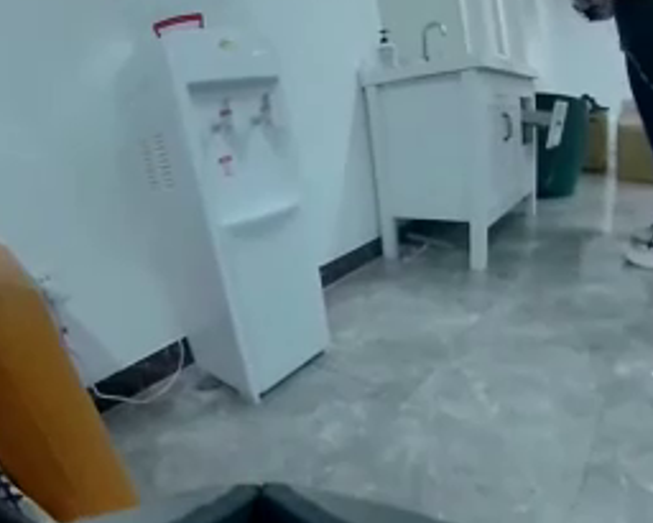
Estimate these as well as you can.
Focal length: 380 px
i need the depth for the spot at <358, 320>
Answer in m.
1.256 m
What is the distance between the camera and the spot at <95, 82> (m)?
0.801 m
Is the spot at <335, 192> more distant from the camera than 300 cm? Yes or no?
No
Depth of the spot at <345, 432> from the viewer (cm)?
78.6 cm
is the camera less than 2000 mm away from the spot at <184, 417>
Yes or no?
Yes
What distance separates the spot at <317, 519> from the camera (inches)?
3.0 in
